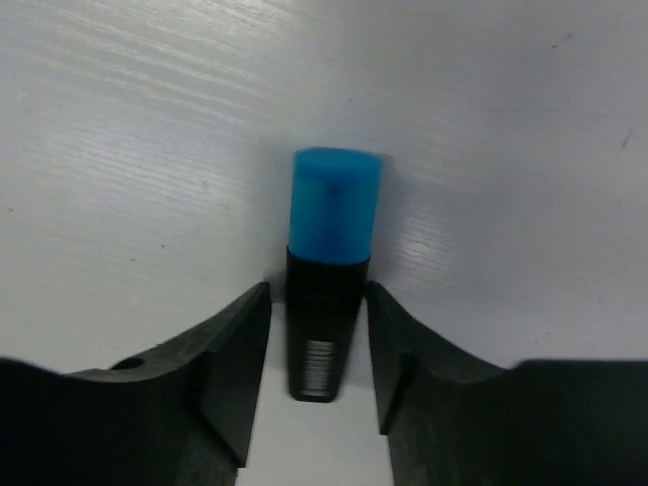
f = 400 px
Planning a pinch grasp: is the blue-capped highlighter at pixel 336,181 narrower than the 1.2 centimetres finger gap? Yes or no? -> no
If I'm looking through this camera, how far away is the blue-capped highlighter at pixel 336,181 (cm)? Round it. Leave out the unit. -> 11
